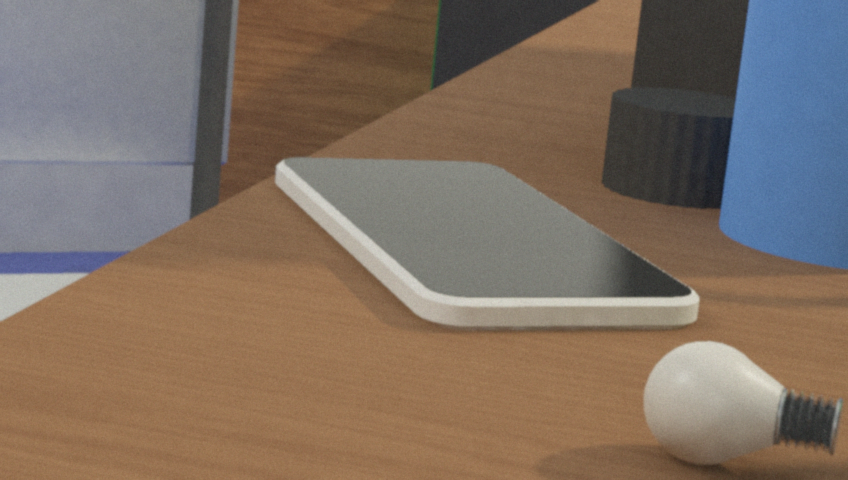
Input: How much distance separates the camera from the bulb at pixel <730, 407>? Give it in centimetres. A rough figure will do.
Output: Approximately 38cm
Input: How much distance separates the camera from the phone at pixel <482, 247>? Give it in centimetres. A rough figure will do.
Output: Approximately 52cm
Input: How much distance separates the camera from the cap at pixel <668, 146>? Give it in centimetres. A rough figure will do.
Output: Approximately 63cm
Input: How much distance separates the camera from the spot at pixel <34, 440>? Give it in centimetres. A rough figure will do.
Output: Approximately 37cm
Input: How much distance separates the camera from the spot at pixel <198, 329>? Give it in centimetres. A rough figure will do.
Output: Approximately 45cm
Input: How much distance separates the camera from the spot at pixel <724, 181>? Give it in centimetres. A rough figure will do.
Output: Approximately 63cm
